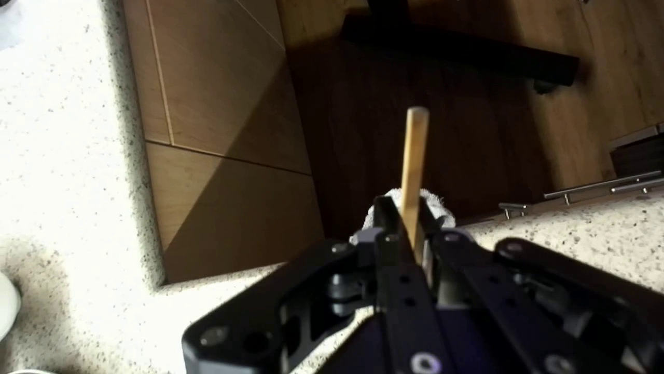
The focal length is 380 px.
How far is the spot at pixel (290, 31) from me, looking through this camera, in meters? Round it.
1.27 m.

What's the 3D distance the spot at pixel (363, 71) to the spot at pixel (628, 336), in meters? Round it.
1.19 m.

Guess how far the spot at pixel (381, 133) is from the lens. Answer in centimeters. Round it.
120 cm.

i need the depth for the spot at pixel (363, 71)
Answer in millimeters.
1217 mm.

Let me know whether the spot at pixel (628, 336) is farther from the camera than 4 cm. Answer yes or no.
Yes.

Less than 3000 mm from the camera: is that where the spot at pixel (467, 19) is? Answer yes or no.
Yes.

